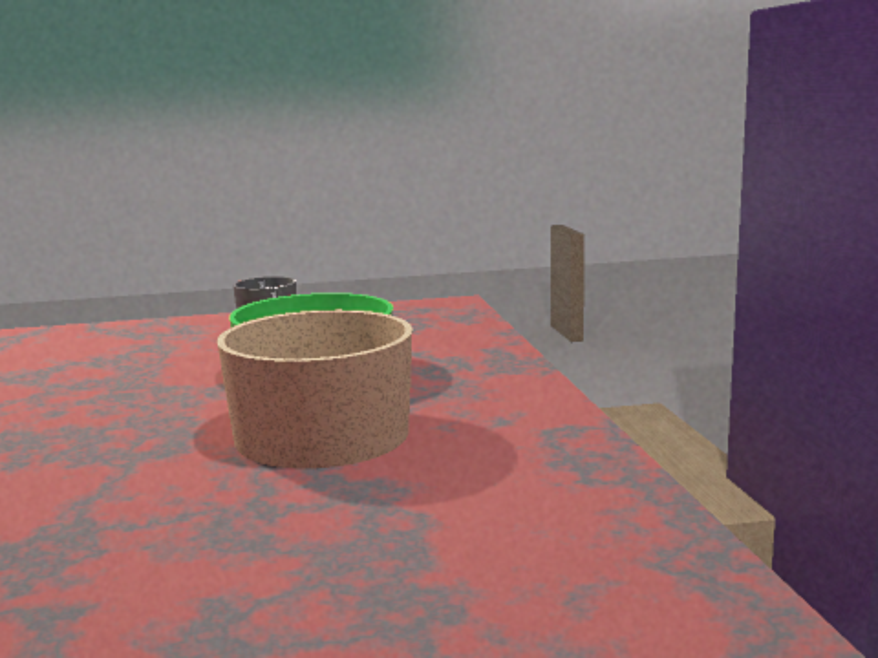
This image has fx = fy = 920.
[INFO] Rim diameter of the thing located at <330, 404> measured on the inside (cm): 12
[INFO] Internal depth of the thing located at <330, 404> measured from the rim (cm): 7
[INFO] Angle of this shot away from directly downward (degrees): 75
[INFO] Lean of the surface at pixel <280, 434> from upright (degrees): 4
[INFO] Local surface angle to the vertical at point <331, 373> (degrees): 4
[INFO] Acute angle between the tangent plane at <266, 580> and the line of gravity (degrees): 90
